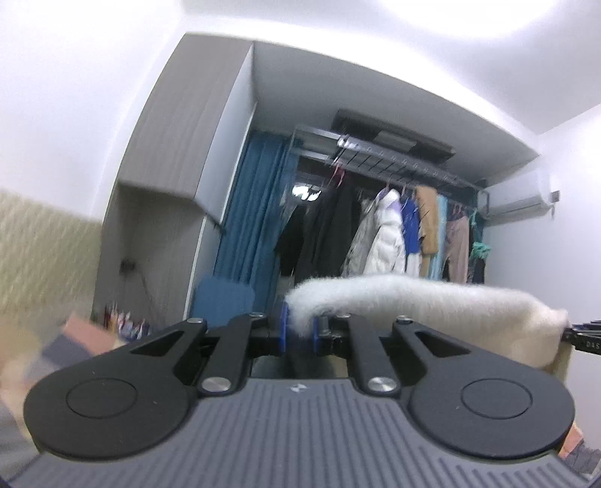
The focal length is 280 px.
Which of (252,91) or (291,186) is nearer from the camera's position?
(252,91)

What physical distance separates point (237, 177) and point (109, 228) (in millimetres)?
1473

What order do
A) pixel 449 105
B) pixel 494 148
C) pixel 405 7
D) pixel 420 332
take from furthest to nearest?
pixel 494 148 → pixel 449 105 → pixel 405 7 → pixel 420 332

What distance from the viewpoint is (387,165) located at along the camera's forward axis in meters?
2.215

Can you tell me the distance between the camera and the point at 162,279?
1658mm

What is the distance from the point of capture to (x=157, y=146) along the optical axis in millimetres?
1360

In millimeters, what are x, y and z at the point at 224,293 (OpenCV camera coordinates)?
(-495, 363, 1729)

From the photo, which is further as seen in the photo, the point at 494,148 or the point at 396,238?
the point at 494,148

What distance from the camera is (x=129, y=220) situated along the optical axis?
5.173ft

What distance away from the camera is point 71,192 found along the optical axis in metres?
1.005

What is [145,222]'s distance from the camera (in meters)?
1.677

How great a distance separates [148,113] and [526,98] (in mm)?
2810

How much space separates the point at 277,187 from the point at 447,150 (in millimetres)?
1635

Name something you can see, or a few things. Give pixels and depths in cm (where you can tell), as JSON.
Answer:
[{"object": "fluffy cream sweater", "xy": [432, 304]}, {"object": "patchwork bedspread", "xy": [75, 338], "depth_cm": 66.9}, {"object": "air conditioner", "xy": [521, 199], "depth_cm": 193.2}, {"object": "blue curtain", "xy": [251, 225], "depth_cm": 262.1}]

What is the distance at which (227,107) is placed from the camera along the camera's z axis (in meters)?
1.476

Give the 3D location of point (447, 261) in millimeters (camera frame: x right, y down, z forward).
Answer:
(1182, 208, 2077)

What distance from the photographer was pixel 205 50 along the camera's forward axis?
57.20 inches

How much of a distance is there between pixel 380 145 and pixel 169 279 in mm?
2004
